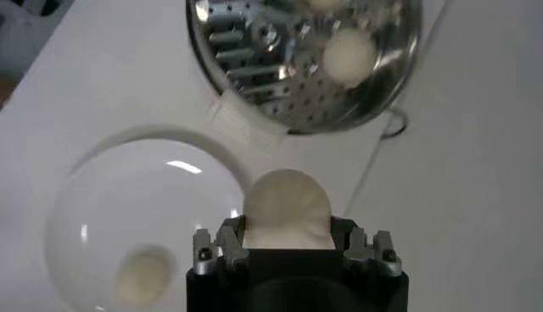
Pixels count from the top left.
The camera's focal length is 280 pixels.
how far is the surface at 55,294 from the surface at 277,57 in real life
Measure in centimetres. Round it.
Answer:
around 50 centimetres
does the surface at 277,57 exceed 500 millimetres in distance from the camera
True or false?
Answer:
false
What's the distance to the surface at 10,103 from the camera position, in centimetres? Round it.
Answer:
around 40 centimetres
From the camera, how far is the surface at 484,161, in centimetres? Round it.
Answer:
around 68 centimetres
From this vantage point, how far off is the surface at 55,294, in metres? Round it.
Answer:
around 0.43 metres
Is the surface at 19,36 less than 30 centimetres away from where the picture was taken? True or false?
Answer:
false
